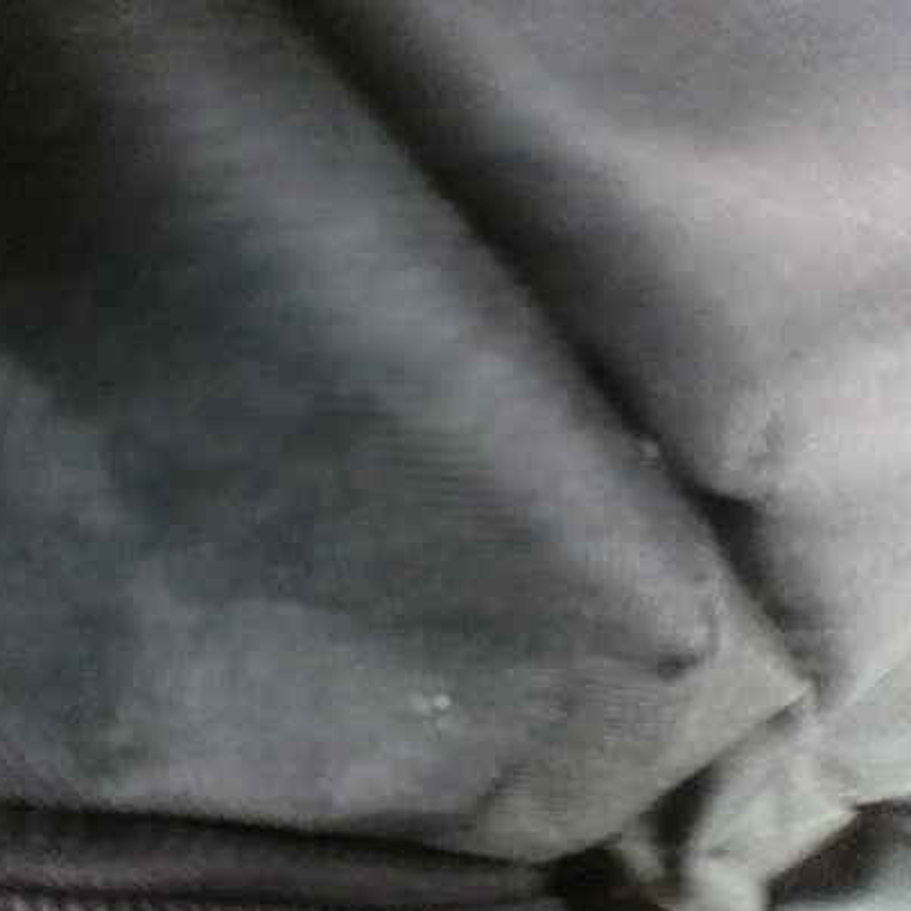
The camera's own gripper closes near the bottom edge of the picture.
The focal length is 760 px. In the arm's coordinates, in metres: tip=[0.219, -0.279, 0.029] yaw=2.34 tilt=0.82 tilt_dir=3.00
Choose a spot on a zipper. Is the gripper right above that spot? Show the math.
Zipper: at (265, 905)
Going straight down, the gripper lands at: (420, 872)
Offset right in the picture ≈ -0.024 m
Offset up in the picture ≈ 0.002 m
Picture right, in the arm's axes = (cos(yaw), sin(yaw)) = (cos(2.34), sin(2.34)) = (-0.696, 0.718)
Picture up, in the arm's axes = (-sin(yaw), cos(yaw)) = (-0.718, -0.696)
Move = offset right · picture right + offset up · picture up = -0.024 · (-0.696, 0.718) + 0.002 · (-0.718, -0.696) = (0.015, -0.019) m
Goal = tip + move = (0.219, -0.279) + (0.015, -0.019) = (0.234, -0.298) m
Length of the move = √(0.015² + (-0.019)²) = 0.024 m
Lined up (within 0.02 m)? 0.024 ≥ 0.02, so no
